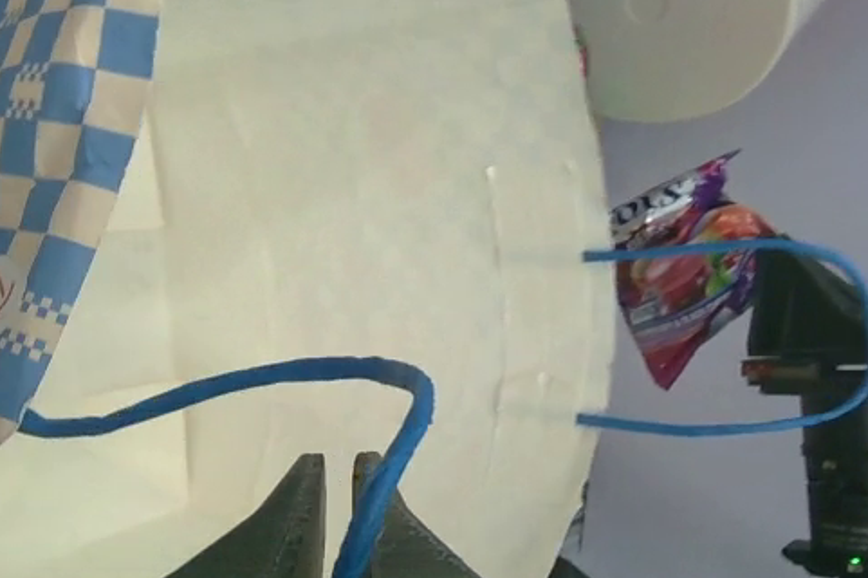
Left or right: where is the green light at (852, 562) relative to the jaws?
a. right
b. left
a.
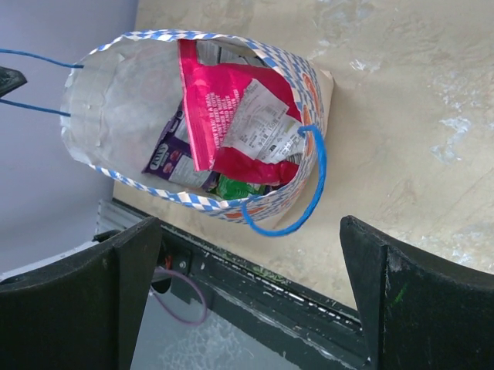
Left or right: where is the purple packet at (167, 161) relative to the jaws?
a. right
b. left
b.
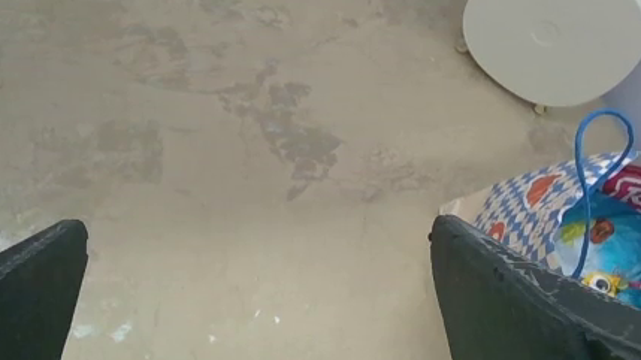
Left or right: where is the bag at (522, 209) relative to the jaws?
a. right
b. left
a.
